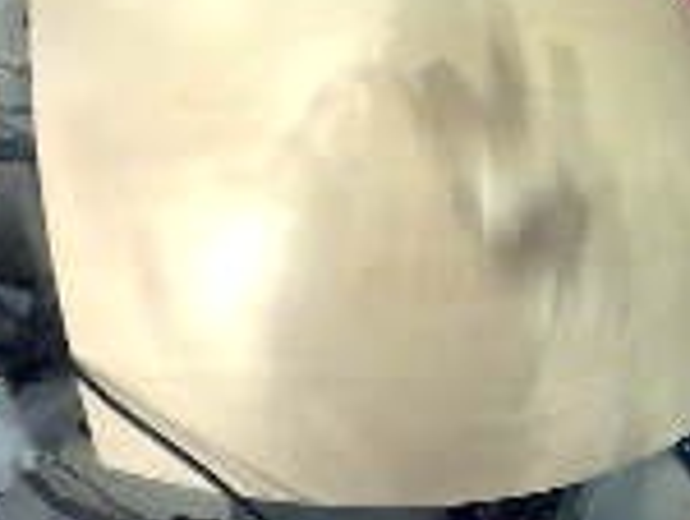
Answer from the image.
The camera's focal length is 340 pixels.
I need to know if the point at <39, 71> is closer than 80mm to the camera.
(A) Yes (B) No
-> (B) No
i need the depth for the point at <236, 126>
(A) 84mm (B) 47mm (C) 150mm (D) 269mm
-> (C) 150mm
Is the point at <508, 329> located more distant from the camera compared to the point at <204, 508>?
(A) No (B) Yes
-> (A) No
